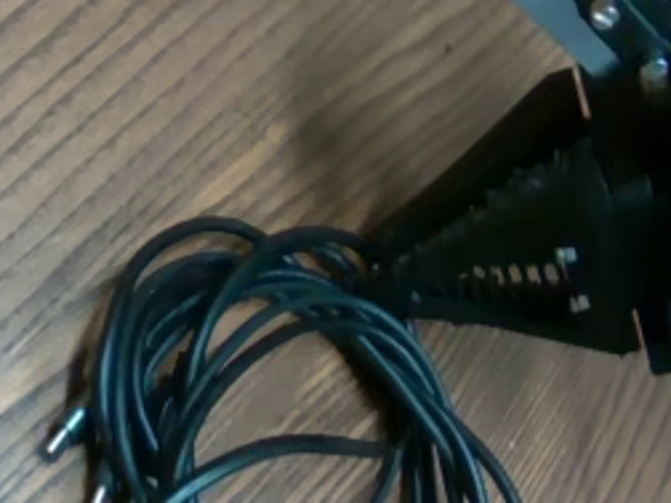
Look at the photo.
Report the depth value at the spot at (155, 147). Roughly 26.5cm.
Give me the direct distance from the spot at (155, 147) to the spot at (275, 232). Roughly 4.8cm.
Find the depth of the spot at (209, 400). Roughly 23.8cm.
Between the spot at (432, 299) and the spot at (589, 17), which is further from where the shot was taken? The spot at (432, 299).
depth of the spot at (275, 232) Roughly 28.3cm.
